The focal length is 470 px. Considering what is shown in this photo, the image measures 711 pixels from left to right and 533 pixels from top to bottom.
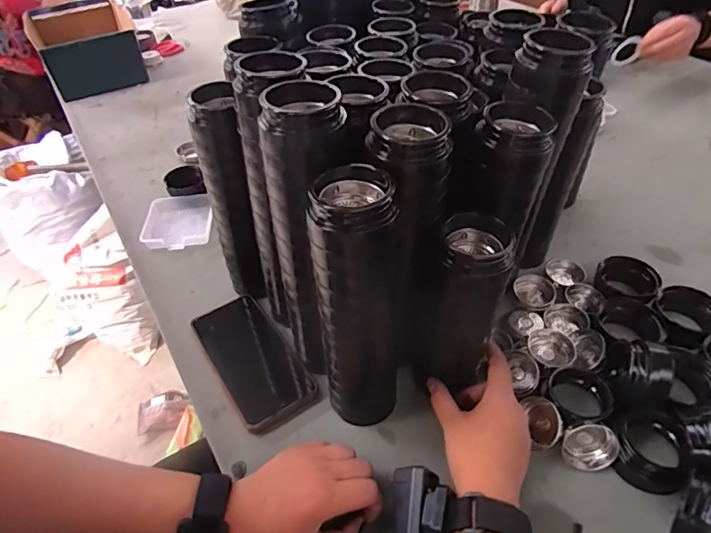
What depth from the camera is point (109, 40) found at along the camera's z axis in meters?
0.97

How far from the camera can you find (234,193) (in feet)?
1.54

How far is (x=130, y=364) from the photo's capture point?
131.6cm

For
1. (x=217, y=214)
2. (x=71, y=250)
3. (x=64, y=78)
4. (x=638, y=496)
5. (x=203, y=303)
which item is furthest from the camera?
(x=71, y=250)

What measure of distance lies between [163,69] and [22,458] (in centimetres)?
103.9

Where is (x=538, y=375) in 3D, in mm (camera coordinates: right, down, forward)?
(179, 107, 458)

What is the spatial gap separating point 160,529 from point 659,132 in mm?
923

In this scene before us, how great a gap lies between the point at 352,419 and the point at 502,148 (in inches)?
10.88

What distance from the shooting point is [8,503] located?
0.30m

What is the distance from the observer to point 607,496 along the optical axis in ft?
1.28

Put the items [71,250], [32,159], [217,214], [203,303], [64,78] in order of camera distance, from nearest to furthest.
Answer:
1. [203,303]
2. [217,214]
3. [64,78]
4. [71,250]
5. [32,159]

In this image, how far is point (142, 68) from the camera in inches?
40.59

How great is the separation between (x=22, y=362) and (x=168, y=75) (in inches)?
34.92

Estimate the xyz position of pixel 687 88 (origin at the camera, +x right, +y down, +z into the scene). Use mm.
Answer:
(652, -349, 918)

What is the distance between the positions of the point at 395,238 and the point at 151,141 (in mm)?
658

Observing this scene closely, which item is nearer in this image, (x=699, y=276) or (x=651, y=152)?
(x=699, y=276)

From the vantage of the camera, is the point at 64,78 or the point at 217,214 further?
the point at 64,78

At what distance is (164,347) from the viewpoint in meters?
1.34

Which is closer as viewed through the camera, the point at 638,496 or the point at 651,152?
the point at 638,496

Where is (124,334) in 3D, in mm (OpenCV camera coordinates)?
(-651, 191, 1317)

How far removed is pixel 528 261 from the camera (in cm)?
58.7

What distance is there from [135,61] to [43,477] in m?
0.95

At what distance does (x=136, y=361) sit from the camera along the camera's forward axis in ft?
4.33
